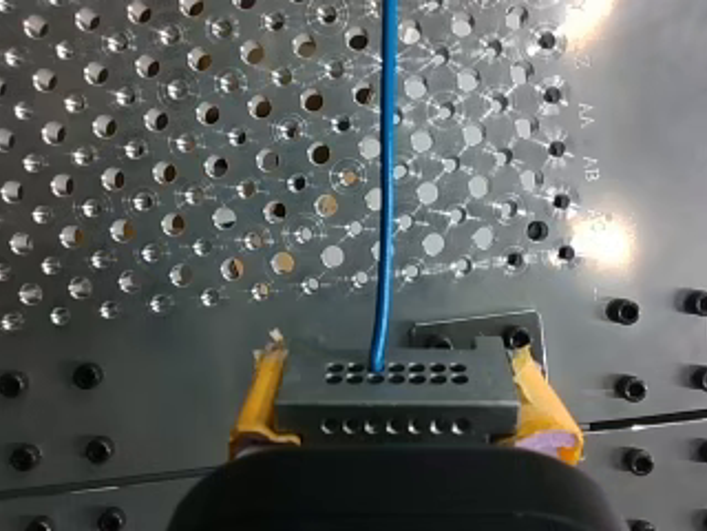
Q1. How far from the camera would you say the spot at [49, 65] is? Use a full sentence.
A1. The range from the camera to the spot at [49, 65] is 0.262 meters.

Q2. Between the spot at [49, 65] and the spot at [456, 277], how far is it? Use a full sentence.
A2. Between the spot at [456, 277] and the spot at [49, 65], the distance is 0.175 meters.

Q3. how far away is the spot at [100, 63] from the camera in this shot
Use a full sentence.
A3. In camera coordinates, the spot at [100, 63] has a depth of 0.260 meters.

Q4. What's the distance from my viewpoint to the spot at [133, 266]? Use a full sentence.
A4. The camera sees the spot at [133, 266] at a depth of 0.265 meters.

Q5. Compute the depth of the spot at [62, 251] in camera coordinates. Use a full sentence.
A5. In this image, the depth of the spot at [62, 251] is roughly 0.266 meters.

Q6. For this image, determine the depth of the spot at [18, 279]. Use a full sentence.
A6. The distance from the camera to the spot at [18, 279] is 0.268 meters.

